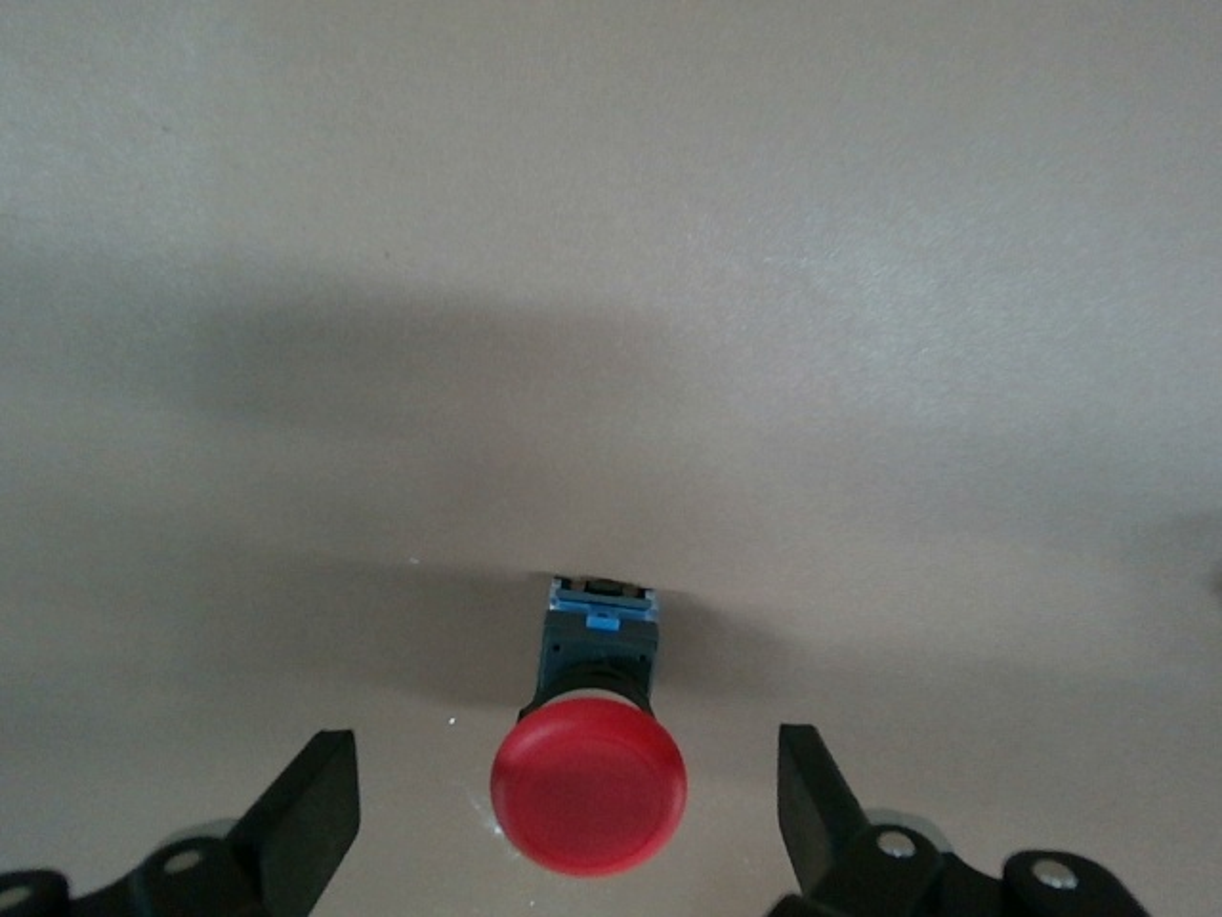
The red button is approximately 0.042 metres in width.
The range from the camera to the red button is 0.155 metres.
